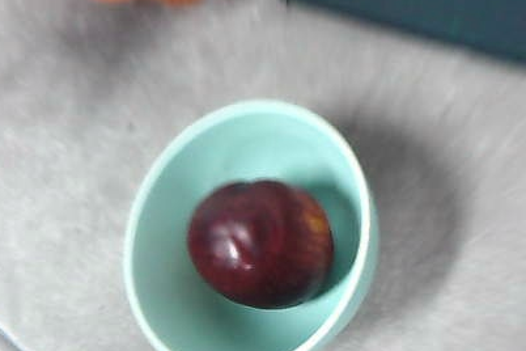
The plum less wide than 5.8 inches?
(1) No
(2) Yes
(2)
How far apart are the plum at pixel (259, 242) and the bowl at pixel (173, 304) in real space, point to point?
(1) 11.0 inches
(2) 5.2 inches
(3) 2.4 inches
(3)
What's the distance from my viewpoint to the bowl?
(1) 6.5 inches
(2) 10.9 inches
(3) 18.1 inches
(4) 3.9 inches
(2)
